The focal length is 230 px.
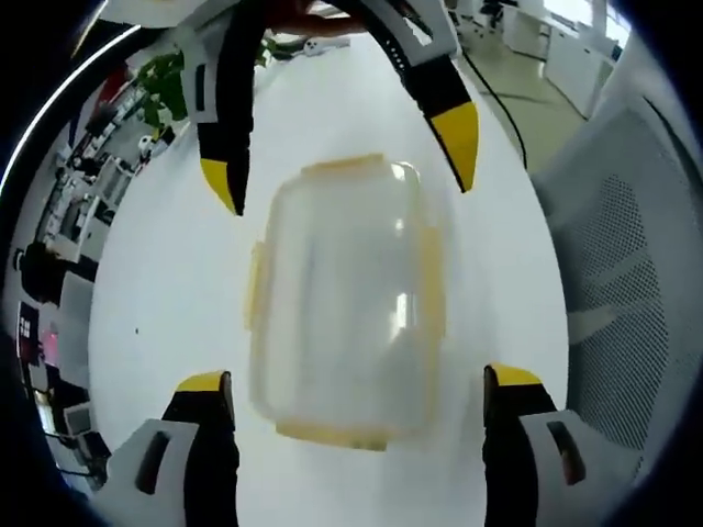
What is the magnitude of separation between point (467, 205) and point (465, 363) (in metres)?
0.14

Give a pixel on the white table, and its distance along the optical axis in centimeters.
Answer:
[166,286], 26.9 centimeters

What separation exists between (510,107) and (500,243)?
1.84 meters

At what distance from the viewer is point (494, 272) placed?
17.4 centimetres

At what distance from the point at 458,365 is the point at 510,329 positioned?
5.2 centimetres

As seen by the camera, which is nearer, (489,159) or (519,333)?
(519,333)

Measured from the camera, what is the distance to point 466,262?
0.18 meters

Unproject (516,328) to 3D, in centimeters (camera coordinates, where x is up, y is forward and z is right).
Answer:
(-5.3, 15.4, 13.1)

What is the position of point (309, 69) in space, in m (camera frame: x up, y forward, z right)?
(0.467, 0.406, -0.116)

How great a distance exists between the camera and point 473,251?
7.28 inches

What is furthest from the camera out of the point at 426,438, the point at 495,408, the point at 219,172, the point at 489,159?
the point at 489,159

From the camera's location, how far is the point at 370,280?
0.20 metres

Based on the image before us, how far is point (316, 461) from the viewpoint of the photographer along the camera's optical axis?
0.497ft

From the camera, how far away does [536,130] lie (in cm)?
106.0

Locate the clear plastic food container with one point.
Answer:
(346,301)

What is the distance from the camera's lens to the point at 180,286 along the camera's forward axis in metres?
0.26

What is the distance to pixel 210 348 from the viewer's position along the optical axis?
0.21 m

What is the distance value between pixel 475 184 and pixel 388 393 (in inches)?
8.25

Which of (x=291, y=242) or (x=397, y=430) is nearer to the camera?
(x=397, y=430)
